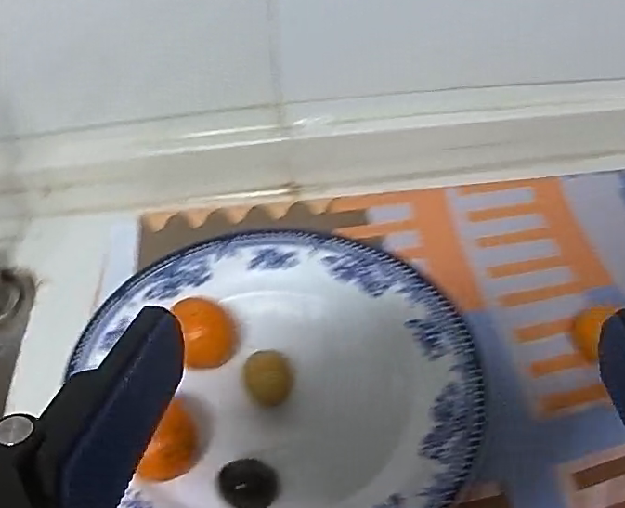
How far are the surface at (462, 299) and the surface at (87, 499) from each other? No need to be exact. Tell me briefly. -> approx 272 mm
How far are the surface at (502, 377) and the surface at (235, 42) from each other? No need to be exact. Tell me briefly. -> approx 254 mm
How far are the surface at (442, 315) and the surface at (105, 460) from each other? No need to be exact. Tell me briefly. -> approx 238 mm
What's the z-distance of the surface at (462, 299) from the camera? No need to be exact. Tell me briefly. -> Approximately 323 mm.
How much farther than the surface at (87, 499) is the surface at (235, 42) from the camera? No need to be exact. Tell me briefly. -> I'd say 261 mm.
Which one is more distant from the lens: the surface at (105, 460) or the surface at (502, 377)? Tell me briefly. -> That would be the surface at (502, 377).
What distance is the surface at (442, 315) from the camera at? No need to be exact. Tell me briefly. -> 300 mm from the camera.
